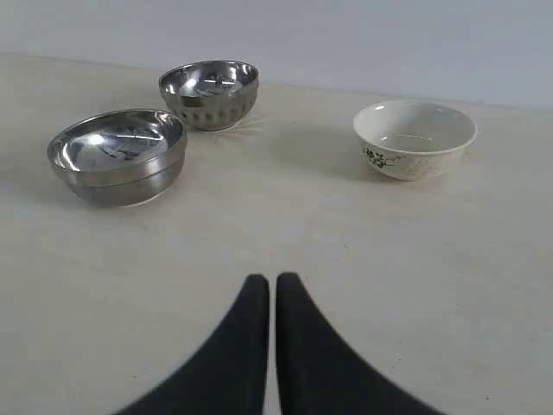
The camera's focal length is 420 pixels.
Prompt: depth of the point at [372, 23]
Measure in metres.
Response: Estimated at 0.609 meters.

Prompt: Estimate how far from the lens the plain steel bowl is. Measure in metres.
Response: Around 0.479 meters.

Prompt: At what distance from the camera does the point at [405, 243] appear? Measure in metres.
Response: About 0.387 meters.

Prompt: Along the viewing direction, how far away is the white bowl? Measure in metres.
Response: Approximately 0.514 meters.

